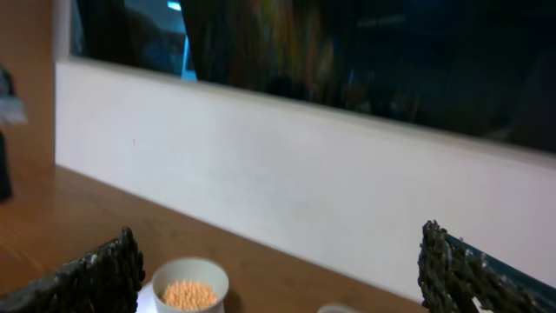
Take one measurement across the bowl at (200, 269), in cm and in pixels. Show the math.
True span ~ 12.3 cm
Opposite edges: (152, 285), (228, 285)
Apparent span = 228 - 152 = 76 px
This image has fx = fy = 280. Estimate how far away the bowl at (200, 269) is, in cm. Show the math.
Depth = focal length * true span / apparent span = 280 * 12.3 / 76 = 45.3 cm
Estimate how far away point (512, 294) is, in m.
0.06
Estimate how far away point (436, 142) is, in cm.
58.1
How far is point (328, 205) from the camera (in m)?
0.68
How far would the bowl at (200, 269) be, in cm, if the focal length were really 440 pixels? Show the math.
Depth = focal length * true span / apparent span = 440 * 12.3 / 76 = 71.2 cm
